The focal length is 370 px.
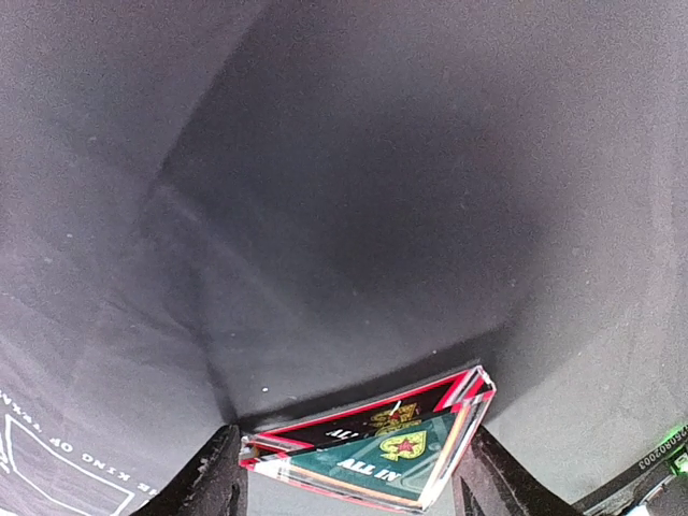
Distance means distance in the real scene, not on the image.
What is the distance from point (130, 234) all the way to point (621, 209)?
10.0 centimetres

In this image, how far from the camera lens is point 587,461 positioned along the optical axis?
10.6cm

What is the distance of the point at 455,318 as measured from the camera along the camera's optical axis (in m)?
0.072

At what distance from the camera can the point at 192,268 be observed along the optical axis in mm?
68

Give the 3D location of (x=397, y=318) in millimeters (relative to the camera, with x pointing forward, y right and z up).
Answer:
(72, 10, -13)

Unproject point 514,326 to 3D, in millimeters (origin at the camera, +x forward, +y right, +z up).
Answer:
(73, 37, -15)

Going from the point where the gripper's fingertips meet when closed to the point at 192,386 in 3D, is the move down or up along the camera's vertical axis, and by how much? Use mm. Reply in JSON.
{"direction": "up", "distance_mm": 19}

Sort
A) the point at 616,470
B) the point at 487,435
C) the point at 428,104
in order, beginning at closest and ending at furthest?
the point at 428,104 → the point at 487,435 → the point at 616,470

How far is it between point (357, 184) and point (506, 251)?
0.102 feet

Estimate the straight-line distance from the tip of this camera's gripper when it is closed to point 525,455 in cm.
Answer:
6.0

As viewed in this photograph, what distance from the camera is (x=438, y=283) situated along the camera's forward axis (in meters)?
0.069

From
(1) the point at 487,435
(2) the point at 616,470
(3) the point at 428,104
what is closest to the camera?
(3) the point at 428,104

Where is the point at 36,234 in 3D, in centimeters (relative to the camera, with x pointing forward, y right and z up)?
(6.4, -7.2, 0.5)

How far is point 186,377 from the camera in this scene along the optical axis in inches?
3.22

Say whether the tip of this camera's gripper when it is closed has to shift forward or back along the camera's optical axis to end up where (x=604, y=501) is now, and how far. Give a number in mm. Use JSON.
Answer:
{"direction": "forward", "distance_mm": 34}

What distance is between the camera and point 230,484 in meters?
0.081

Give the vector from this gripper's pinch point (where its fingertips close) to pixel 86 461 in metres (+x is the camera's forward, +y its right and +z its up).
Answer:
(0.018, -0.112, -0.035)

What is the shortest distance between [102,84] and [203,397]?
0.076 metres

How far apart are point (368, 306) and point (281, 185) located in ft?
0.094

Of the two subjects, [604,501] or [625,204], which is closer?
[625,204]

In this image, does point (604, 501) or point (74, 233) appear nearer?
point (74, 233)

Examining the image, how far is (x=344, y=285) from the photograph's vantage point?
0.226ft

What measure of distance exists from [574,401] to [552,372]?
2.0cm

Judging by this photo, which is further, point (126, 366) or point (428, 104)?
point (126, 366)

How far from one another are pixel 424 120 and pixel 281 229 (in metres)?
0.031

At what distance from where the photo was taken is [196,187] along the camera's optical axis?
0.060 metres

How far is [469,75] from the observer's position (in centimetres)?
5.1
